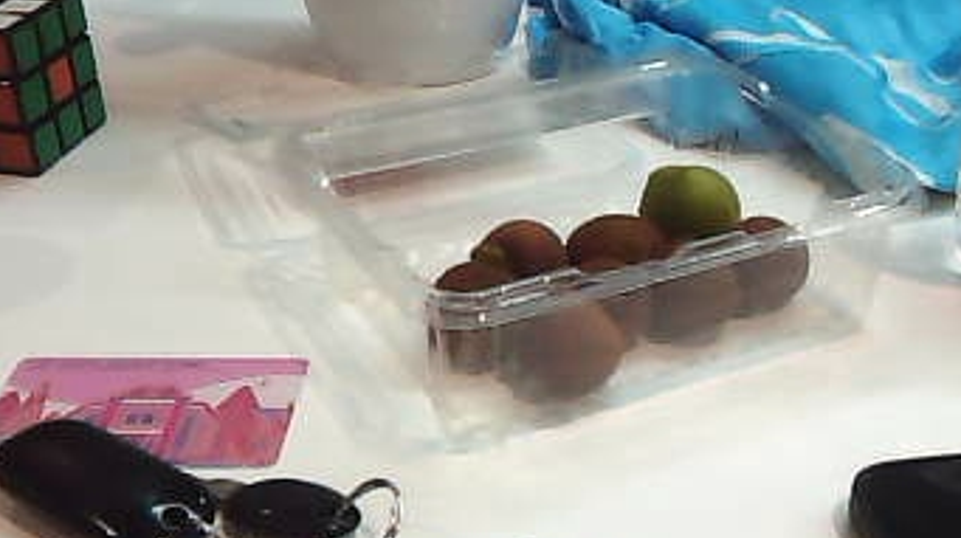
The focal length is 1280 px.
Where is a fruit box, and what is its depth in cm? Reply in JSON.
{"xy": [410, 181], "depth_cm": 49.8}
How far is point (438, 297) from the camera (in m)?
0.322
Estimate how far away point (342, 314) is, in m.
0.416
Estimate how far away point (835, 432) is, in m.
0.373
